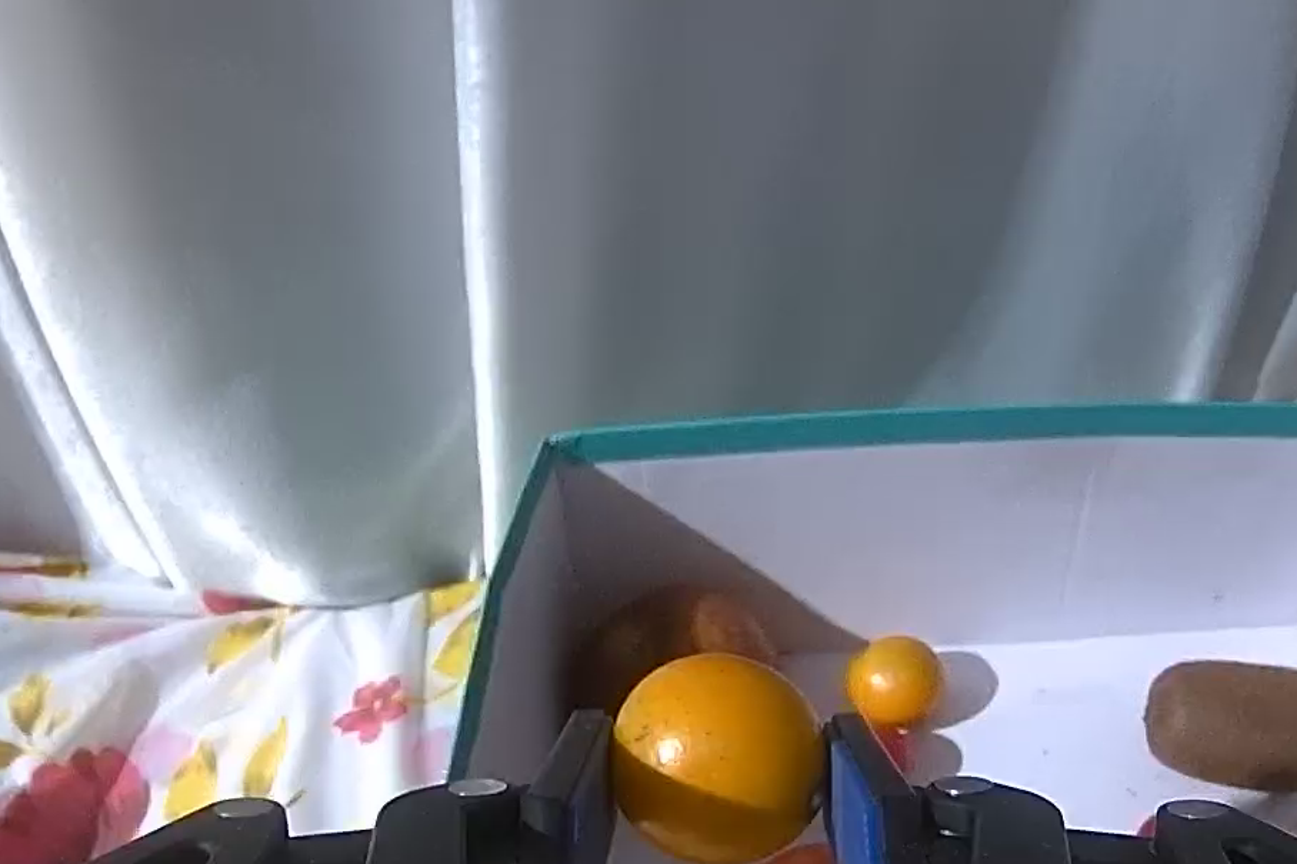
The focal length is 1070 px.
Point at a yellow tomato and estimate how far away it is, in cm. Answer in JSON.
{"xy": [894, 676], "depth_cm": 34.9}
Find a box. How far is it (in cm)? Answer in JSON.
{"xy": [1069, 553], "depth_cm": 35.8}
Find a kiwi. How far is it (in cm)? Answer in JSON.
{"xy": [1220, 721], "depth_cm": 32.0}
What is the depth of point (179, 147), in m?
0.285
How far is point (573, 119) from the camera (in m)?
0.301
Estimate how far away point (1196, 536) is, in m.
0.352
